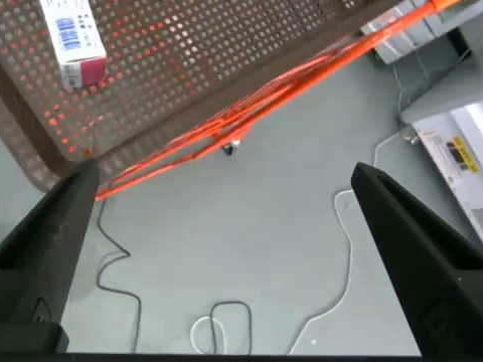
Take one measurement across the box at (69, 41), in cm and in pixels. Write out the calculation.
Physical span ≈ 4.2 cm
Edge pixels: (52, 46), (99, 33)
Apparent span = √((99 - 52)² + (46 - 33)²) = 49 px
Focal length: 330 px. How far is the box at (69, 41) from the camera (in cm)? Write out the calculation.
Distance from the camera = focal length · physical span / apparent span = 330 · 4.2 / 49 = 28.3 cm
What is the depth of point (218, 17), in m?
0.413
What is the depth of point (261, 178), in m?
1.273
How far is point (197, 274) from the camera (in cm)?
114.5
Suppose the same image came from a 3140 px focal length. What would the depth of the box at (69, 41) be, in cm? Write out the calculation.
Distance from the camera = focal length · physical span / apparent span = 3140 · 4.2 / 49 = 269.1 cm
